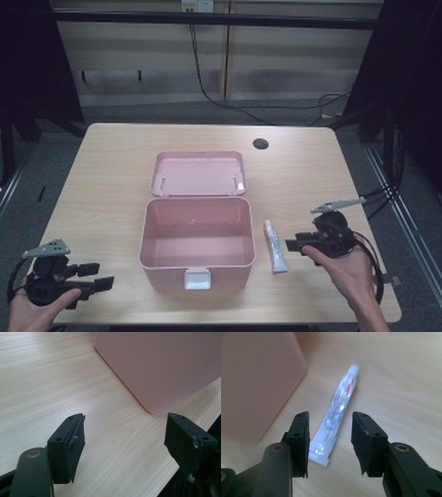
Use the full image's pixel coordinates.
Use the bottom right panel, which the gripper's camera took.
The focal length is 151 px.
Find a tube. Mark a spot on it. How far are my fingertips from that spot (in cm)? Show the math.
Where the fingertips would meet: at (330, 423), depth ~ 11.2 cm
Tube: at (335, 414), depth ~ 18.6 cm
Forward = object depth - fingertip depth = 18.6 - 11.2 = 7.4 cm
Right of the fingertips ~ 1.3 cm
Down from the fingertips ~ -0.6 cm
Distance = sqrt(forward**2 + right**2 + down**2) = sqrt(7.4**2 + 1.3**2 + (-0.6)**2) = 7.5 cm
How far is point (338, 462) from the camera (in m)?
0.174
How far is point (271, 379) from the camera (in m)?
0.167
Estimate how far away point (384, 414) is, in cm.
17.9
